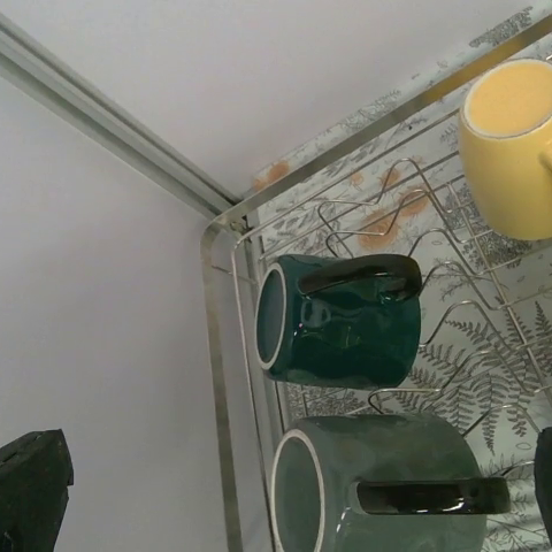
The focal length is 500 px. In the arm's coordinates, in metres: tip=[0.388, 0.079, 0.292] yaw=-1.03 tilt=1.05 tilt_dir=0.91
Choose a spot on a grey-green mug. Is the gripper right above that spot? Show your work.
Grey-green mug: at (380, 488)
Where the gripper would land: (511, 508)
Offset right in the picture ≈ -0.050 m
Offset up in the picture ≈ 0.009 m
Picture right, in the arm's axes = (cos(yaw), sin(yaw)) = (cos(-1.03), sin(-1.03)) = (0.515, -0.857)
Picture up, in the arm's axes = (-sin(yaw), cos(yaw)) = (0.857, 0.515)
Move = offset right × picture right + offset up × picture up = -0.050 × (0.515, -0.857) + 0.009 × (0.857, 0.515) = (-0.018, 0.047) m
New position = tip + move = (0.388, 0.079) + (-0.018, 0.047) = (0.370, 0.126) m
Length of the move = √((-0.018)² + 0.047²) = 0.050 m
Lined up (within 0.02 m)? 0.050 ≥ 0.02, so no
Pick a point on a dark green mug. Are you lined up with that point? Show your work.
Dark green mug: at (336, 330)
Where the gripper would land: (511, 508)
Offset right in the picture ≈ -0.076 m
Offset up in the picture ≈ 0.099 m
Picture right, in the arm's axes = (cos(yaw), sin(yaw)) = (cos(-1.03), sin(-1.03)) = (0.515, -0.857)
Picture up, in the arm's axes = (-sin(yaw), cos(yaw)) = (0.857, 0.515)
Move = offset right × picture right + offset up × picture up = -0.076 × (0.515, -0.857) + 0.099 × (0.857, 0.515) = (0.046, 0.116) m
New position = tip + move = (0.388, 0.079) + (0.046, 0.116) = (0.434, 0.195) m
Length of the move = √(0.046² + 0.116²) = 0.125 m
Lined up (within 0.02 m)? 0.125 ≥ 0.02, so no
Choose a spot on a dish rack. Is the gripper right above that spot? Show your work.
Dish rack: at (306, 217)
Where the gripper would land: (511, 508)
Offset right in the picture ≈ -0.163 m
Offset up in the picture ≈ 0.282 m
Picture right, in the arm's axes = (cos(yaw), sin(yaw)) = (cos(-1.03), sin(-1.03)) = (0.515, -0.857)
Picture up, in the arm's axes = (-sin(yaw), cos(yaw)) = (0.857, 0.515)
Move = offset right × picture right + offset up × picture up = -0.163 × (0.515, -0.857) + 0.282 × (0.857, 0.515) = (0.158, 0.285) m
New position = tip + move = (0.388, 0.079) + (0.158, 0.285) = (0.546, 0.364) m
Length of the move = √(0.158² + 0.285²) = 0.326 m
Lined up (within 0.02 m)? 0.326 ≥ 0.02, so no
